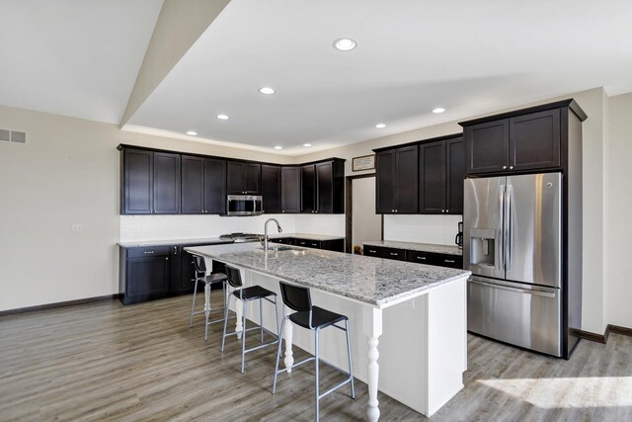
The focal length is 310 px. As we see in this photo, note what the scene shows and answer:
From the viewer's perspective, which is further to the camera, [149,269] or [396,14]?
[149,269]

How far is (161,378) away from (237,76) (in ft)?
9.07

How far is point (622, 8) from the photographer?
6.53 feet

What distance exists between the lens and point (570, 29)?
2205mm

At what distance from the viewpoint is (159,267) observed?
15.9 feet

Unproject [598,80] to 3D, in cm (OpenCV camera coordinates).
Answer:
(283, -130, 310)

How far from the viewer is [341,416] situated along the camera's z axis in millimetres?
2123

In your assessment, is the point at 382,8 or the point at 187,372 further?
the point at 187,372

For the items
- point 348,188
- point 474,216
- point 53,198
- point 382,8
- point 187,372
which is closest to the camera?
point 382,8

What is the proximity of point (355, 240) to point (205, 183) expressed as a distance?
125 inches

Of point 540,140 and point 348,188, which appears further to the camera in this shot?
point 348,188

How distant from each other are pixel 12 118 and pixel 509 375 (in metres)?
6.52

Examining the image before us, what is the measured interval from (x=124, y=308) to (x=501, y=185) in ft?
16.8

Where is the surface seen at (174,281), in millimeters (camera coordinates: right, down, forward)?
(-2280, 1128, 4988)

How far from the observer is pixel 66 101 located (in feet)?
13.9

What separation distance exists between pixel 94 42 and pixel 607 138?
5826mm

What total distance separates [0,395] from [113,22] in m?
3.46

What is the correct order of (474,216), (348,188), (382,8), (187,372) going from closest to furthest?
(382,8) < (187,372) < (474,216) < (348,188)

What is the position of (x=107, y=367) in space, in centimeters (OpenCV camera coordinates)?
(-190, 142, 282)

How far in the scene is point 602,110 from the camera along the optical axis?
3.31 metres

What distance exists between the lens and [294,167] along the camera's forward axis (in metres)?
6.77

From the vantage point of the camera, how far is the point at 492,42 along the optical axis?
2373 millimetres

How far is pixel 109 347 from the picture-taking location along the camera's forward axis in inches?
127
